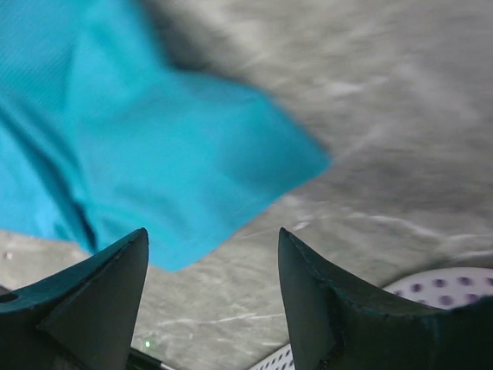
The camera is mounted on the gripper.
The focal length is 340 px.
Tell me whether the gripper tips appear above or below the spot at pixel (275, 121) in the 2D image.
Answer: below
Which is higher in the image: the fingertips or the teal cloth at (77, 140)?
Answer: the teal cloth at (77, 140)
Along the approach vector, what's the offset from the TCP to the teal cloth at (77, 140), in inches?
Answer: 2.3
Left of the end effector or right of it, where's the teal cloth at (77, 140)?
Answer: left
